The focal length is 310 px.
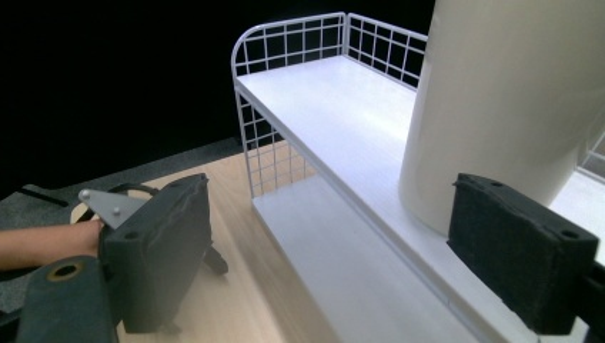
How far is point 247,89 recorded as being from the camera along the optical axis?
1.070 ft

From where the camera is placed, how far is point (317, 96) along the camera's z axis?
0.308 metres

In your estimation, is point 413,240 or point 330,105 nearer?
point 413,240

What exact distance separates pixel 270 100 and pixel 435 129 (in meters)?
0.186

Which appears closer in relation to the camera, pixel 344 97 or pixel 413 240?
pixel 413 240

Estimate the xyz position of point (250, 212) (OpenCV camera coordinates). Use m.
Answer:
(-0.077, 0.061, 0.462)

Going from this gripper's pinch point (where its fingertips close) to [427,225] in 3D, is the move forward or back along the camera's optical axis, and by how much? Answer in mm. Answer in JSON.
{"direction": "forward", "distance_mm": 61}

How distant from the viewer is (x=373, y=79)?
0.339 meters

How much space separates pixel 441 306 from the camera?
336 mm

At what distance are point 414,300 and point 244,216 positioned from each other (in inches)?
9.82

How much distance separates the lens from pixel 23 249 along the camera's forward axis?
31.6 cm

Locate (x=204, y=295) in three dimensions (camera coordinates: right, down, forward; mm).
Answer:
(-113, 144, 361)

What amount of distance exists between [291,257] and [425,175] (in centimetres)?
26.3

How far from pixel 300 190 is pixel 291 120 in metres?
0.224

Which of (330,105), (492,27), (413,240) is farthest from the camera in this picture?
(330,105)

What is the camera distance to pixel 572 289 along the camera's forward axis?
0.213 ft

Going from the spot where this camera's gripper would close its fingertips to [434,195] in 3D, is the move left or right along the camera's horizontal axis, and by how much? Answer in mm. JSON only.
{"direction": "right", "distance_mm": 60}

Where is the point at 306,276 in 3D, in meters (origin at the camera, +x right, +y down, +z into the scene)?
(0.005, 0.125, 0.368)

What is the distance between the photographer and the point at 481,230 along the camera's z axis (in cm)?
8.3

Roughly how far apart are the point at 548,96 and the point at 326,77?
249 millimetres

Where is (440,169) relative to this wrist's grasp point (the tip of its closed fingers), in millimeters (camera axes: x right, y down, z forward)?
(59, -7, 40)

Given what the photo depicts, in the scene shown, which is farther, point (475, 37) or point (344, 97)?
point (344, 97)

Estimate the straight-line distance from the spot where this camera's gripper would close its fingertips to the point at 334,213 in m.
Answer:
0.337

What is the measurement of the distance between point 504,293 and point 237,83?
32.6cm

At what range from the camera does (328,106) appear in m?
0.291

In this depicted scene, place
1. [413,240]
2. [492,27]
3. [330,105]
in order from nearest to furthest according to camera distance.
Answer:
[492,27] → [413,240] → [330,105]

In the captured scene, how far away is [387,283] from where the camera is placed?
35.8 cm
